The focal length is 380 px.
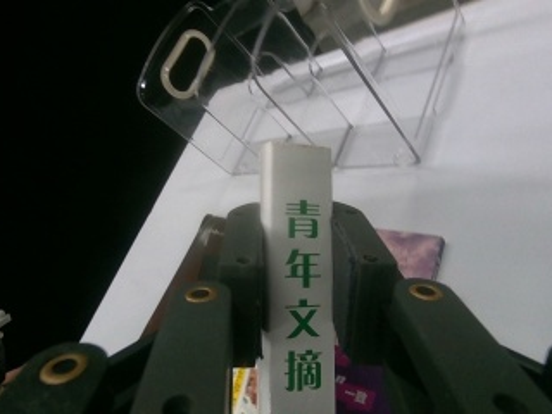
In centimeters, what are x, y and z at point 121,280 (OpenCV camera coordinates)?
(-20.6, 9.8, 48.8)

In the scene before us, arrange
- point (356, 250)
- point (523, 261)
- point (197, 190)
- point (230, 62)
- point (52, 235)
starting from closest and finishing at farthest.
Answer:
1. point (356, 250)
2. point (523, 261)
3. point (230, 62)
4. point (197, 190)
5. point (52, 235)

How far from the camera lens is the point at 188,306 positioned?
2.59 inches

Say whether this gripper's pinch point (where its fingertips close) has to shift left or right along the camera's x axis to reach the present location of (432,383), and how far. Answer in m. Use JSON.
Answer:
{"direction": "right", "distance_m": 0.019}

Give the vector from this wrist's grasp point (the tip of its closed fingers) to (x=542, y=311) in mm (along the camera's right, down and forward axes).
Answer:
(128, 45, 78)

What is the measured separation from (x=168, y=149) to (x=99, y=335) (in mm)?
1063

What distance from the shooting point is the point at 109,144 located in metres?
1.261

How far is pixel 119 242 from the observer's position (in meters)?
1.312

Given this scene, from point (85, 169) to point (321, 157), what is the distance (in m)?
1.289

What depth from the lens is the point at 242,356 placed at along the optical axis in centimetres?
7.8

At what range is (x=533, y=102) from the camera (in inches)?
9.93

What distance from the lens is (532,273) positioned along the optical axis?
202mm

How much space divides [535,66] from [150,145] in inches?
50.68

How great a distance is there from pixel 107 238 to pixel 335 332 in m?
1.336

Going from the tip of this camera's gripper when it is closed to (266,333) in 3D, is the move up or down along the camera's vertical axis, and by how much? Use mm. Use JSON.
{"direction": "down", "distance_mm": 24}

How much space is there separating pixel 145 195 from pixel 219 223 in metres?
1.060

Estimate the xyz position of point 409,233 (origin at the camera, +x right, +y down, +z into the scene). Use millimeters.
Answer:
(87, 17, 249)

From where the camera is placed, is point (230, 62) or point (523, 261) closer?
point (523, 261)

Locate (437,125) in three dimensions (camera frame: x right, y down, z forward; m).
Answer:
(0.123, -0.063, 0.293)

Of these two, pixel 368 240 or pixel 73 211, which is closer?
pixel 368 240

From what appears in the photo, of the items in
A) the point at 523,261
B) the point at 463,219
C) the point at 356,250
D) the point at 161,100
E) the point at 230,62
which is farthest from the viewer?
the point at 230,62

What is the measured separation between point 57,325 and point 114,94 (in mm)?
794

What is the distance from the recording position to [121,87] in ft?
4.174

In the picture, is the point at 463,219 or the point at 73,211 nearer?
the point at 463,219

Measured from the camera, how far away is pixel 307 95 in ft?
1.393

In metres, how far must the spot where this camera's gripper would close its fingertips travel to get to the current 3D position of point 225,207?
0.317

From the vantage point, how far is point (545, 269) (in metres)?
0.199
